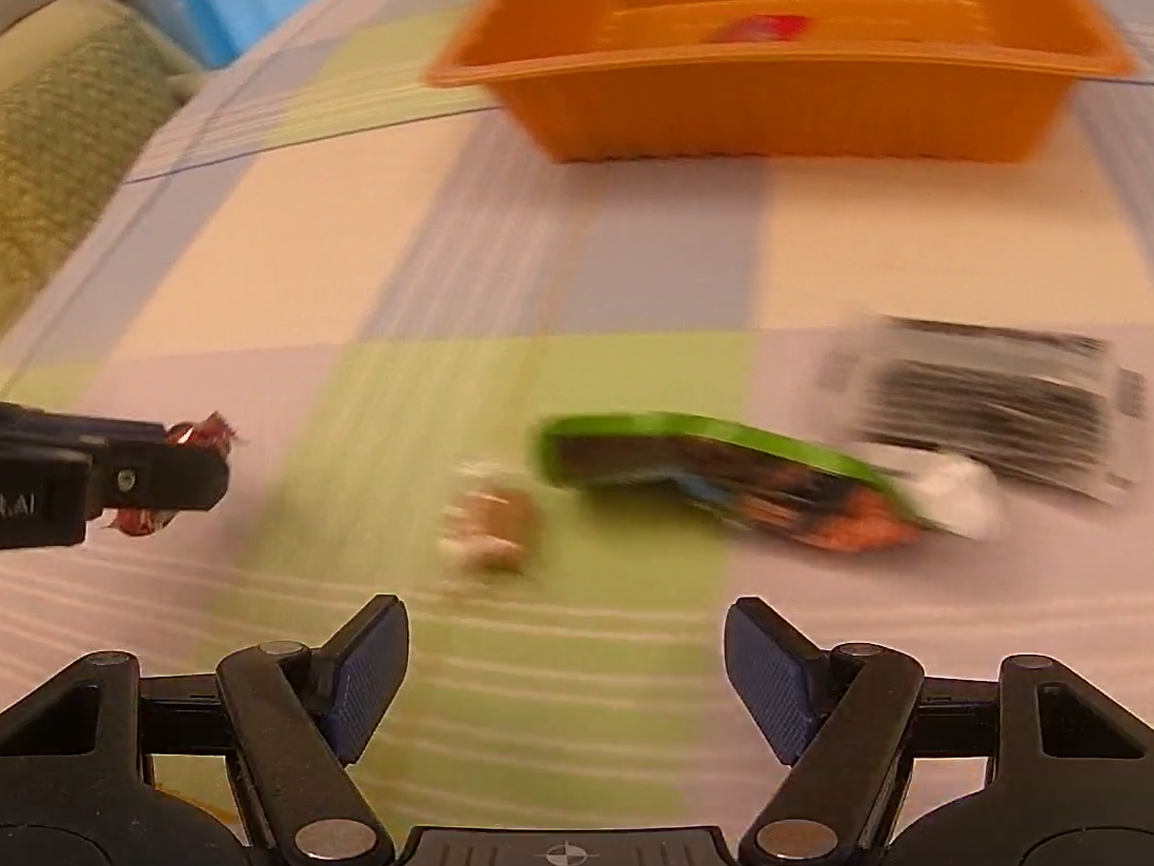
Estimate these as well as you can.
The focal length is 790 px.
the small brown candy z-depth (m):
0.208
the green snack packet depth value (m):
0.183
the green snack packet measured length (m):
0.097
